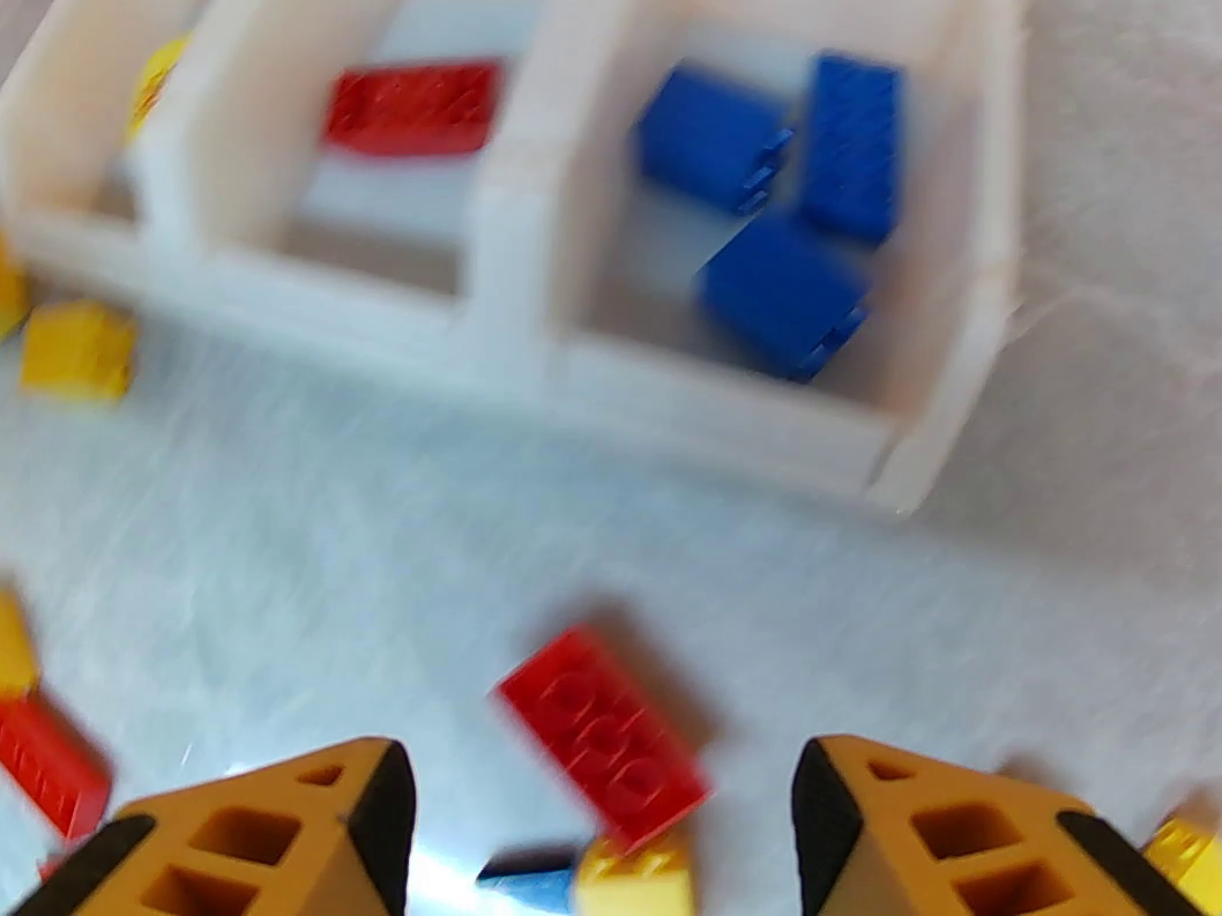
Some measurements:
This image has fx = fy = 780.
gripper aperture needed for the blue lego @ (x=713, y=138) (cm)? 4.6 cm.
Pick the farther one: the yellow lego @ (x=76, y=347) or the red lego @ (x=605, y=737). The yellow lego.
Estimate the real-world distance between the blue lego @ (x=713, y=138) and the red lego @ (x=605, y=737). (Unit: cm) 17.8 cm.
